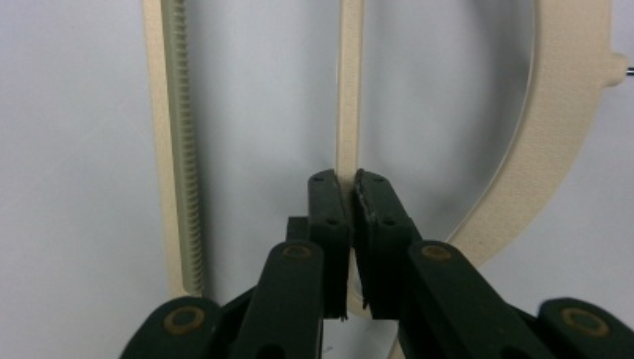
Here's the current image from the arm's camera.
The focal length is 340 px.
Q: distance the ribbed trouser bar at (175, 131) and the curved shoulder at (532, 131)
Measure in inches. Return JSON.
A: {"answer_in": 3.4}
Q: Find the distance between the curved shoulder at (532, 131) and the camera. Measure in inches. Return JSON.
A: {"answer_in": 3.0}
Q: quick q: the spot at pixel (223, 233) farther from cam than the spot at pixel (374, 202)? Return JSON.
A: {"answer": true}
Q: Tell me the distance from the viewpoint to the ribbed trouser bar at (175, 131). Measure in inches. Return JSON.
A: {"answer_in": 3.6}
Q: Please report the distance between the lens and the spot at pixel (208, 82). Measure in inches. Return JSON.
A: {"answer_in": 4.4}
Q: Farther one, the spot at pixel (100, 114) or the spot at pixel (513, 180)? Return JSON.
A: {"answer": "spot at pixel (100, 114)"}
